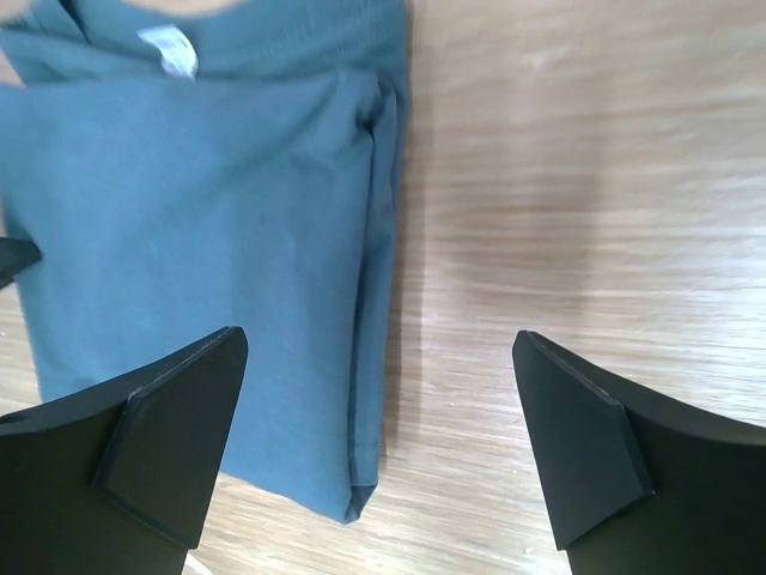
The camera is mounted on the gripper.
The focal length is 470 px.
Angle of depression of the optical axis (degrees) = 63
